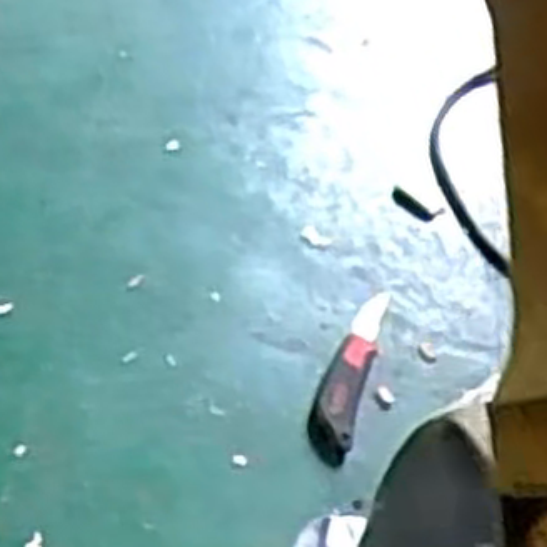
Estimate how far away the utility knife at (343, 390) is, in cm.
116.2
